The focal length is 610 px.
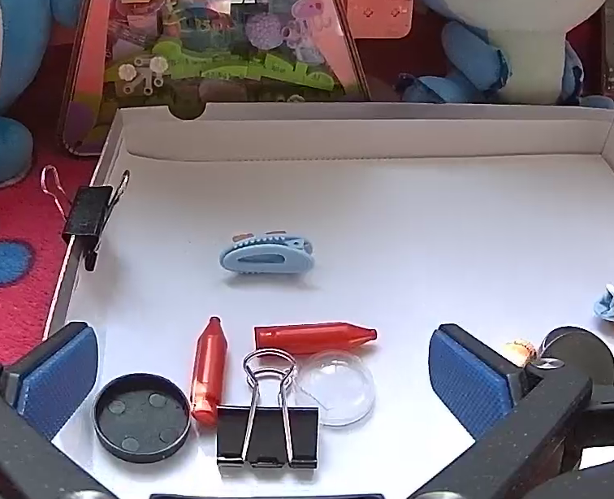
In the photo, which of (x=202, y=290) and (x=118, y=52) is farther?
(x=118, y=52)

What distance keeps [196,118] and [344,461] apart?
0.200m

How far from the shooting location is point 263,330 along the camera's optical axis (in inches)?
9.01

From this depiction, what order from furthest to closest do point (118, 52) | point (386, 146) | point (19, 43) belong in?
point (386, 146)
point (118, 52)
point (19, 43)

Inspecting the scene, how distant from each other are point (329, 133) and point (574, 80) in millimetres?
164

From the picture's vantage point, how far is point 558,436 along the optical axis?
8.2 centimetres

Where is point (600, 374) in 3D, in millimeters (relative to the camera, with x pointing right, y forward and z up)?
(113, 212, -50)

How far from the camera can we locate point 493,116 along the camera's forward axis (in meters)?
0.333

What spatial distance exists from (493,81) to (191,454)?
26.1 centimetres

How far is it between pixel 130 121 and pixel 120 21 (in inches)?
2.19

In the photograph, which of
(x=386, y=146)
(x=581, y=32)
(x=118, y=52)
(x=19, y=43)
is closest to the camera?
(x=19, y=43)

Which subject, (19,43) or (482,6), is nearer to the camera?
(19,43)

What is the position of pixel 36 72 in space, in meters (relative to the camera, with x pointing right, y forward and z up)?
(-0.152, 0.307, 0.097)

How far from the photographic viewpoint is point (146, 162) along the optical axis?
320 millimetres

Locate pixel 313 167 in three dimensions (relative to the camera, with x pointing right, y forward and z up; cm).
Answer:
(0.3, 32.8, 4.4)

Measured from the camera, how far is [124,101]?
1.052 ft

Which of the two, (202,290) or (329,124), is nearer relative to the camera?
(202,290)

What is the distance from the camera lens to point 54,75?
1.058 feet

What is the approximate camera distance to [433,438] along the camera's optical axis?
20.9 cm

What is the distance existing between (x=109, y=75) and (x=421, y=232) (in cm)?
18.8

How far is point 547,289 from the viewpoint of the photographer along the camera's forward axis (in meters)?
0.268

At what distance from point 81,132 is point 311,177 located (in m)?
0.134

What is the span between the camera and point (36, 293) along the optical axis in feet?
0.809
